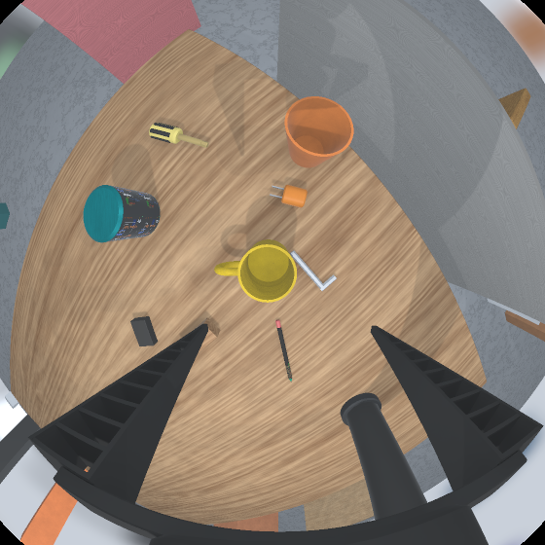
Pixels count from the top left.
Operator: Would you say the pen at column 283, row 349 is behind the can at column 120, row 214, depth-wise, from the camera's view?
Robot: yes
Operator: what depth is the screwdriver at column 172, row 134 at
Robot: It's roughly 0.280 m from the lens.
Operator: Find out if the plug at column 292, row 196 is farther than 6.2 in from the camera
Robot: yes
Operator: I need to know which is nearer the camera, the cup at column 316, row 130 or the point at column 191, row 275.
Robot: Going with the cup at column 316, row 130.
